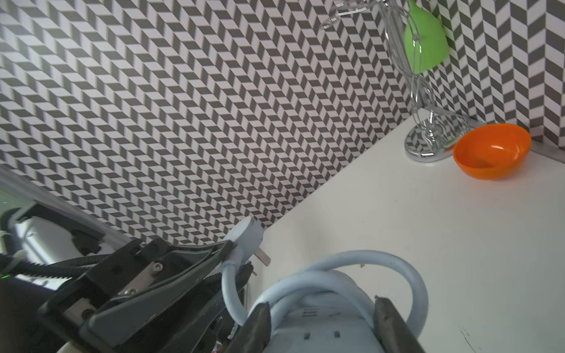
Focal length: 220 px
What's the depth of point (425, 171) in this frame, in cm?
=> 48.6
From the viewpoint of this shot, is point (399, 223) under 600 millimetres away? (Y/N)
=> Y.
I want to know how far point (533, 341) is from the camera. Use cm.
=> 23.7
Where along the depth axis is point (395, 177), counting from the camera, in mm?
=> 531
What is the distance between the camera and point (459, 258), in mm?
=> 339
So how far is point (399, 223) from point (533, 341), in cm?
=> 23.5
